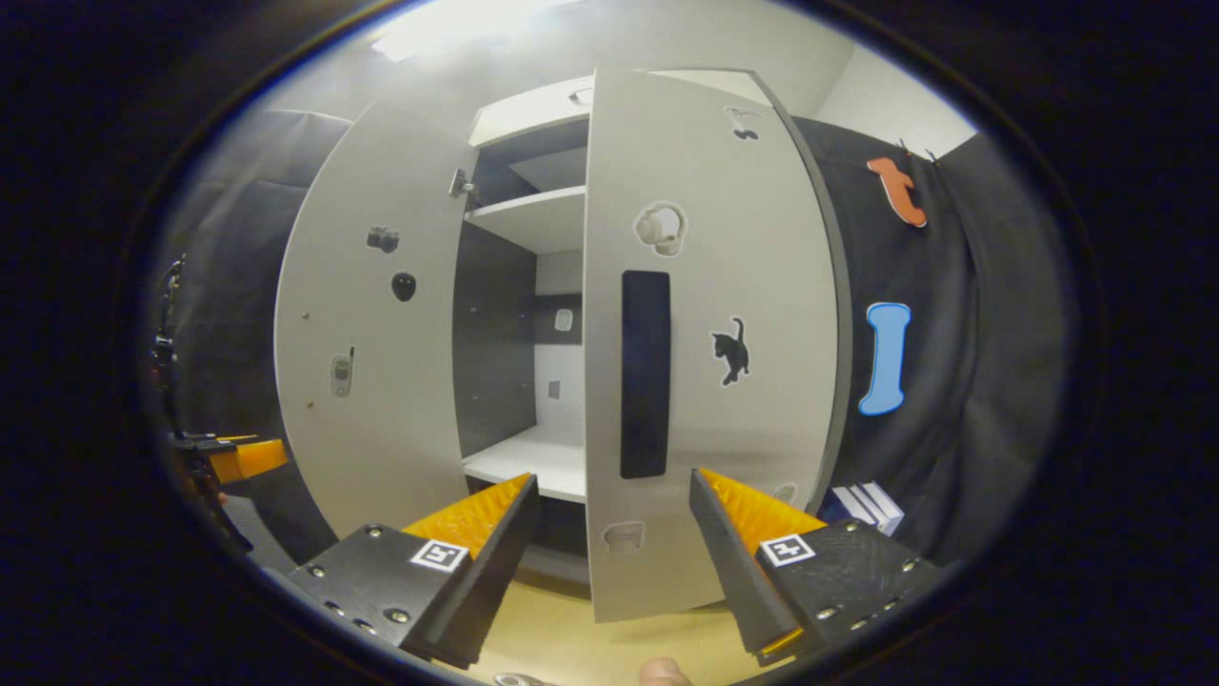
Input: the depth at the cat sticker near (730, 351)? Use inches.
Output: Depth: 9 inches.
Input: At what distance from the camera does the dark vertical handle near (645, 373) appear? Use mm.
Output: I'd estimate 219 millimetres.
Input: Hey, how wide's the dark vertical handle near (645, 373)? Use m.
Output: Roughly 0.04 metres.
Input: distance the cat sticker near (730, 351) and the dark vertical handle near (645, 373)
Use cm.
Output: Roughly 7 centimetres in a straight line.
